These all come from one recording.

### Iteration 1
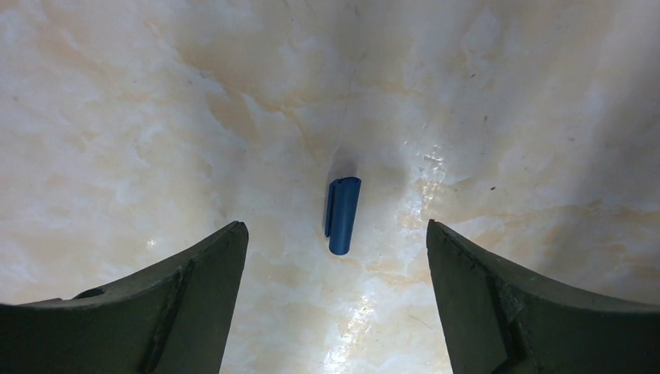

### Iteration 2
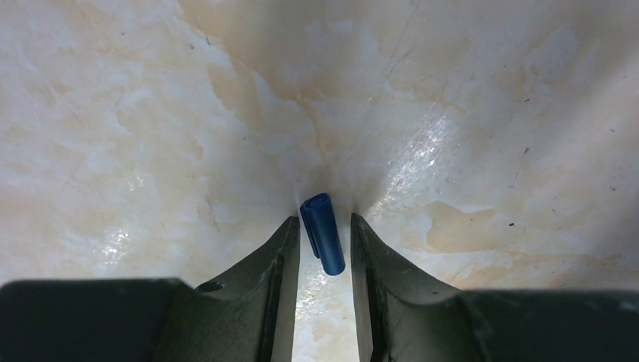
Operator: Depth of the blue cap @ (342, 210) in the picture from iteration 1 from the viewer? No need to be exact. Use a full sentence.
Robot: The image puts the blue cap @ (342, 210) in the picture from iteration 1 at a depth of 16 cm.
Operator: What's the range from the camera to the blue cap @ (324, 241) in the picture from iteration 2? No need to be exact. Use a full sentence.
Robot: The blue cap @ (324, 241) in the picture from iteration 2 appears at a camera distance of 15 cm.
